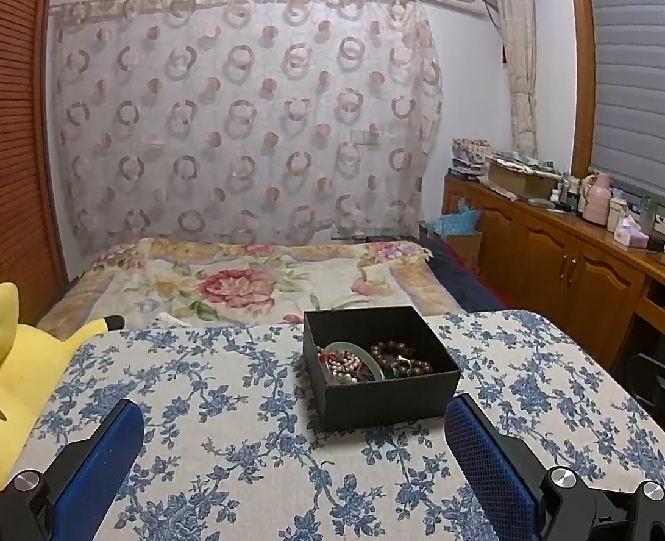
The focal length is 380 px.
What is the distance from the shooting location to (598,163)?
63.35 inches

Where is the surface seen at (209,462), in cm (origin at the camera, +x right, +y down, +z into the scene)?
(-10.0, 15.9, 26.9)

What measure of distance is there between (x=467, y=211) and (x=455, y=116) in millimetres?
693

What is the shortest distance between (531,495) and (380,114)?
2.268 meters

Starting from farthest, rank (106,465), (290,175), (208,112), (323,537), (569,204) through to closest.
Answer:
(290,175) → (208,112) → (569,204) → (323,537) → (106,465)

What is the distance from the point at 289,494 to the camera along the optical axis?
0.249m

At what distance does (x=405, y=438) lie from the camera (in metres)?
0.313

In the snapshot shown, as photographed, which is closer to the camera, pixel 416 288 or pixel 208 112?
pixel 416 288

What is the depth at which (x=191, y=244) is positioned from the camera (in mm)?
1450

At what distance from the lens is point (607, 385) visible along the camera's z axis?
38.0cm

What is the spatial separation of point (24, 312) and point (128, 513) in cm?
98.6

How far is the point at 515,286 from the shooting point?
1750mm

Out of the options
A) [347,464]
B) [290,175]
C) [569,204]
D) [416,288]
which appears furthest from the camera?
[290,175]

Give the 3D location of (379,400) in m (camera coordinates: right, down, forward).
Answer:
(0.042, 0.111, 0.310)

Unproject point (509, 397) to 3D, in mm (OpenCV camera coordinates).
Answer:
(201, 136, 368)

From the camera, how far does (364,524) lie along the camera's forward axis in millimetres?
227

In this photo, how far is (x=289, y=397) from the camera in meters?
0.357

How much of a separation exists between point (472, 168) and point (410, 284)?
1241mm

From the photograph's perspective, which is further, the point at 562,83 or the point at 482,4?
the point at 482,4

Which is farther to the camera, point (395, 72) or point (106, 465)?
point (395, 72)

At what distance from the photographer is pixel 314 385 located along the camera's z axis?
35.1cm

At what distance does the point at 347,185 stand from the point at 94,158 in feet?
4.982

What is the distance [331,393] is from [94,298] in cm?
96.9
